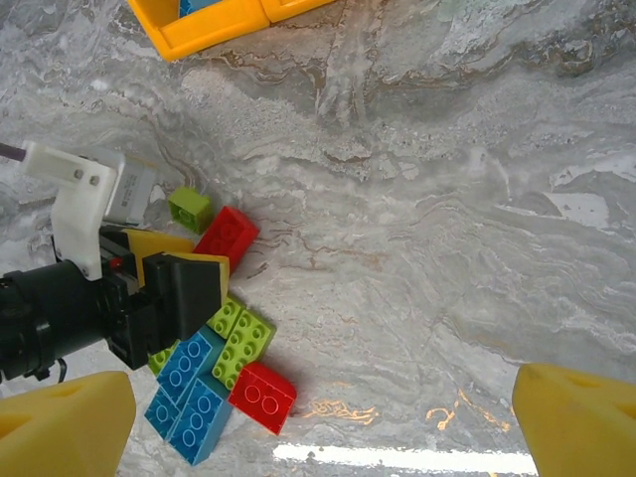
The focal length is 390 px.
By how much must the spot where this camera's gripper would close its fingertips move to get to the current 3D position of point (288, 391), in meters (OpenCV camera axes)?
(-0.024, 0.078, 0.195)

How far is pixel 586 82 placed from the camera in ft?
0.792

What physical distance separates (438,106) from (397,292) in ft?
0.452

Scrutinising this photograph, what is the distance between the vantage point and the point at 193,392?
317 mm

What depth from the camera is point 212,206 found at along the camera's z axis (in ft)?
1.182

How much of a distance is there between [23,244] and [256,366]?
15.27 inches

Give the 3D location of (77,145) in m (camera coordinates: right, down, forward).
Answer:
(-0.292, -0.112, 0.463)

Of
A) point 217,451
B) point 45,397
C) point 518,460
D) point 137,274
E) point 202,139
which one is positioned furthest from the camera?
point 202,139

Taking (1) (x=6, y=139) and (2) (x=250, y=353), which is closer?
(2) (x=250, y=353)

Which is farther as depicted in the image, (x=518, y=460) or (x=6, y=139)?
(x=6, y=139)

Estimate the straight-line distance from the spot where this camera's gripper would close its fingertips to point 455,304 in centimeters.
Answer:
19.0

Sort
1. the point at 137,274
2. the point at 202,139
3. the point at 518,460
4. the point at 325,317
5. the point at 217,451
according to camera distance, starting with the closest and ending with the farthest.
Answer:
the point at 518,460 → the point at 137,274 → the point at 325,317 → the point at 217,451 → the point at 202,139

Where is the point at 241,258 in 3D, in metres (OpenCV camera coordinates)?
(-0.068, 0.017, 0.339)

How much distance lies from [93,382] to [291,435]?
0.825ft

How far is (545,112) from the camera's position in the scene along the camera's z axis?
0.250 m

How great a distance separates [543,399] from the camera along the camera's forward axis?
3.24 inches

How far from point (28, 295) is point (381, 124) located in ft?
0.831

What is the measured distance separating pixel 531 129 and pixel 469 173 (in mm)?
46

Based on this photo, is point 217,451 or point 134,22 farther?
point 134,22

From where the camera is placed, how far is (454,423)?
25.2cm

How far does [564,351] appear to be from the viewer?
0.230 metres

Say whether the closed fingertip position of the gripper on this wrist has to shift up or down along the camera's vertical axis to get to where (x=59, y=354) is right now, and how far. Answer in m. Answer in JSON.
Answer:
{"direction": "down", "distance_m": 0.031}

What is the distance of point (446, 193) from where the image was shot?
27.1 cm

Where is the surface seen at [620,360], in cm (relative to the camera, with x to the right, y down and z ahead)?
(17.1, 6.9, 21.8)

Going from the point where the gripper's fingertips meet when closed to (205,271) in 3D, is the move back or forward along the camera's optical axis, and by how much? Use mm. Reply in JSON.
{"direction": "forward", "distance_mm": 169}

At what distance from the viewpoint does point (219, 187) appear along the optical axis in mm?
360

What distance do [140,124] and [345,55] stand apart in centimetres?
23.8
